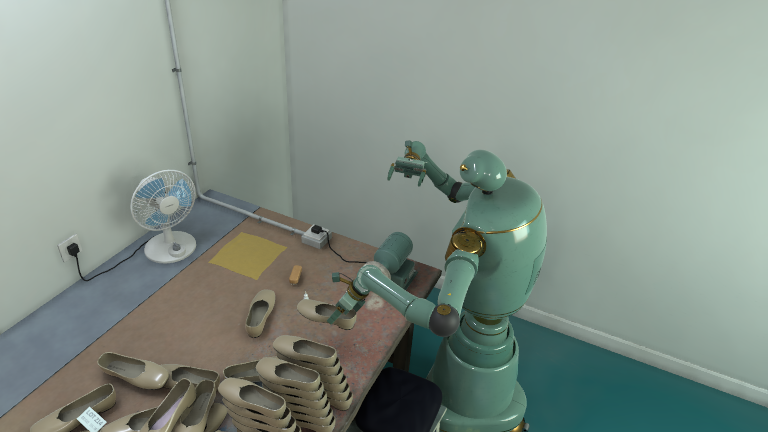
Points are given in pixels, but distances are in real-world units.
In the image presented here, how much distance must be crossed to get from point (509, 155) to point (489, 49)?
1.723ft

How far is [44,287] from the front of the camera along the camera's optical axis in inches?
83.05

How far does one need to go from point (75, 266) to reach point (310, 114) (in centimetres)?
148.2

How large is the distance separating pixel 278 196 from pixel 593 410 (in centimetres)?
209.5

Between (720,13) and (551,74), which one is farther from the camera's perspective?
(551,74)

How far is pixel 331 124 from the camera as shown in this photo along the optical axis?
124.79 inches

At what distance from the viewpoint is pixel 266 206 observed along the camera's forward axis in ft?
11.017

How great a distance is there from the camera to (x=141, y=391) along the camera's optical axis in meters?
1.838

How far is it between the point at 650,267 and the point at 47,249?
2.617 m

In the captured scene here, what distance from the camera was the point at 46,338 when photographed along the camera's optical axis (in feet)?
6.537

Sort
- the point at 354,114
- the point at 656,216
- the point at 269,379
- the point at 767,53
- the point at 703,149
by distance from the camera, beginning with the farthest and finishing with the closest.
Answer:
the point at 354,114
the point at 656,216
the point at 703,149
the point at 767,53
the point at 269,379

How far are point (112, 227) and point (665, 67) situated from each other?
2.337m

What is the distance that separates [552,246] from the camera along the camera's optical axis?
293.1cm

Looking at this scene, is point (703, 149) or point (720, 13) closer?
point (720, 13)

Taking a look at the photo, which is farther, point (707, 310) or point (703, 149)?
point (707, 310)

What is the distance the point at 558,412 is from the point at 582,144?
1291 millimetres

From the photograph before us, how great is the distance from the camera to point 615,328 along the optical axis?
3015 mm

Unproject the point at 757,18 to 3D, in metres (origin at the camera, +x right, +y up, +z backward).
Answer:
(1.358, 0.718, -2.057)

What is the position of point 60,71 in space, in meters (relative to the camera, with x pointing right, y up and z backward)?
(-1.093, 0.488, -1.911)

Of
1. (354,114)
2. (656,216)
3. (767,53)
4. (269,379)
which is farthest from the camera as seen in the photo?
(354,114)

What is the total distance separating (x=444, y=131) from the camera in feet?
9.420

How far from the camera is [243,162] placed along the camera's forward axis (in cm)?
301.7

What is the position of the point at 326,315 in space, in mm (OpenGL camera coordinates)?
(-195, -338, -1921)
